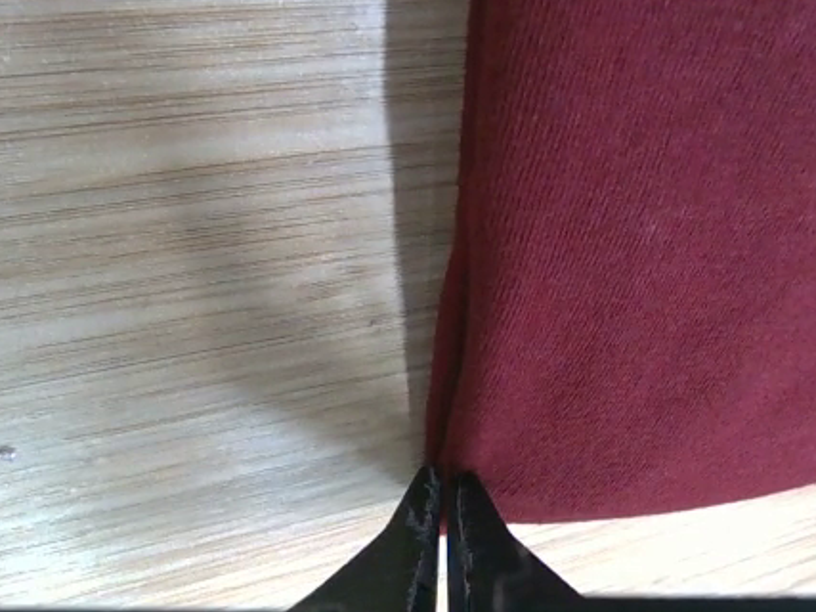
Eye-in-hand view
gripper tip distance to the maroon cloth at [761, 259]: 7.1 centimeters
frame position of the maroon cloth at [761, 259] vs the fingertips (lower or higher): higher
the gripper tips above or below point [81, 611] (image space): above
